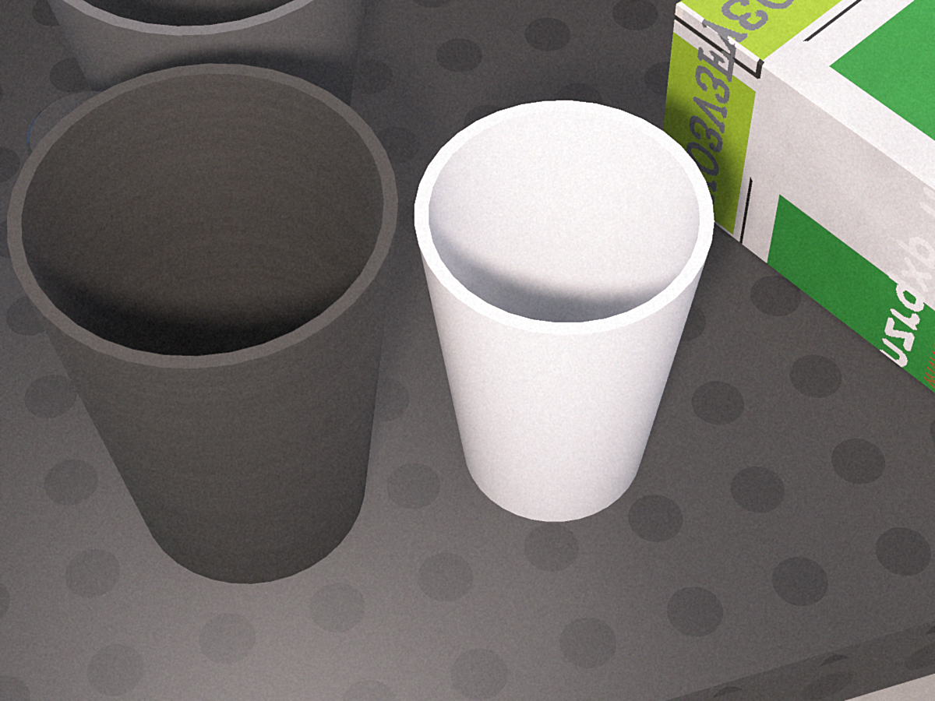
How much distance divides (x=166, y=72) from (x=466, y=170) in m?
0.071

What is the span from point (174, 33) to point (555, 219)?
10.2 cm

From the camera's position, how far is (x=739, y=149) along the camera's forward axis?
0.538 meters

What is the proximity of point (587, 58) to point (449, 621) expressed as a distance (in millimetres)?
190

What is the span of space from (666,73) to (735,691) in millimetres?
198

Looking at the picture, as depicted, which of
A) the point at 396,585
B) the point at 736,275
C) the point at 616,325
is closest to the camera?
the point at 616,325

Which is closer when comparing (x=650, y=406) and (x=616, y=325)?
(x=616, y=325)

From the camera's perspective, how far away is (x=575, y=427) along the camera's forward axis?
18.51 inches

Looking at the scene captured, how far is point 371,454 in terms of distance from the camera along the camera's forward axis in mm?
528

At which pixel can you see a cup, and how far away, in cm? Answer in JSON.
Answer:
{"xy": [560, 255], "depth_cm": 50.4}

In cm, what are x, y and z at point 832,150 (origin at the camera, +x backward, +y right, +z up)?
(-50.8, 9.0, 4.9)

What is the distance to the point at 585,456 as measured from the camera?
1.590 ft

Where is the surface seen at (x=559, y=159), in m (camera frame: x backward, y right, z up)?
(-0.479, 0.022, 0.045)

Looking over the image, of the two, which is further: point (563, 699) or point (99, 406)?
point (563, 699)

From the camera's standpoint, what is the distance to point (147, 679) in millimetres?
492

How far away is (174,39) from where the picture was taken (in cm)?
49.5

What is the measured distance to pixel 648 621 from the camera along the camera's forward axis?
0.500m

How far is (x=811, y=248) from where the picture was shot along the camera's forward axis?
0.540 meters
